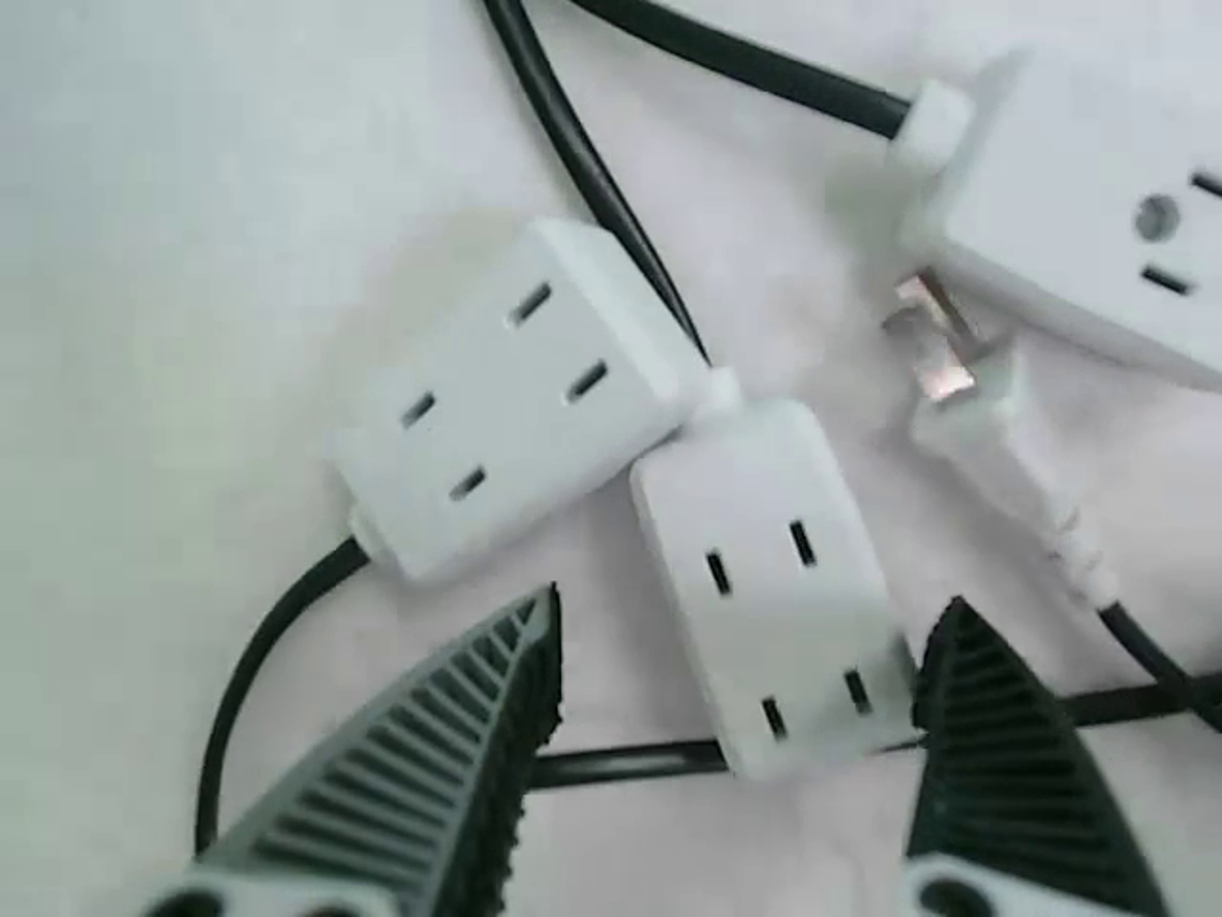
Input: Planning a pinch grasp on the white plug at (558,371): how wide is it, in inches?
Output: 1 inch
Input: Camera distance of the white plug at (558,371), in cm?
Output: 11 centimetres
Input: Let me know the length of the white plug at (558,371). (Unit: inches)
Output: 2 inches
